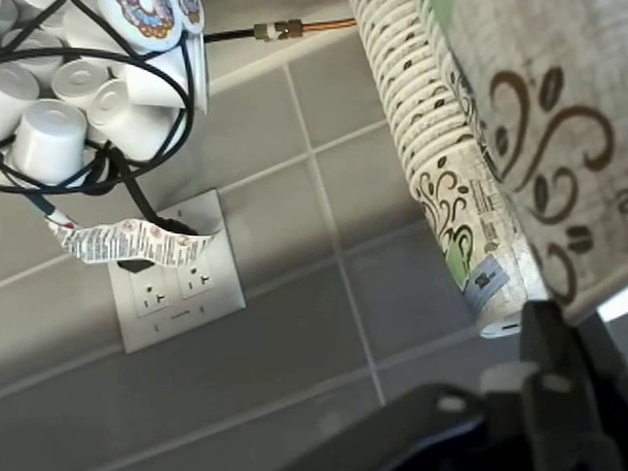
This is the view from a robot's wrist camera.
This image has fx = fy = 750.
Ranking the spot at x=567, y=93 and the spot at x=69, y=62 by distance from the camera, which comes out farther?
spot at x=69, y=62

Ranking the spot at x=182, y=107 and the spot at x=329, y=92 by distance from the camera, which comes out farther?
spot at x=329, y=92

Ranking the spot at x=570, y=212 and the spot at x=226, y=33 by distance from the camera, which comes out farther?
spot at x=226, y=33

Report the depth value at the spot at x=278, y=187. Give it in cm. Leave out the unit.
70.1

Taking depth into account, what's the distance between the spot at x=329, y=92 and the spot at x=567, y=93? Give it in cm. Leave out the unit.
59.8

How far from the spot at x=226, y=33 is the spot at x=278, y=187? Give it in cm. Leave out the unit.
13.9

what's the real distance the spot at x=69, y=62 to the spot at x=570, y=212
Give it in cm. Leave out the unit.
43.6

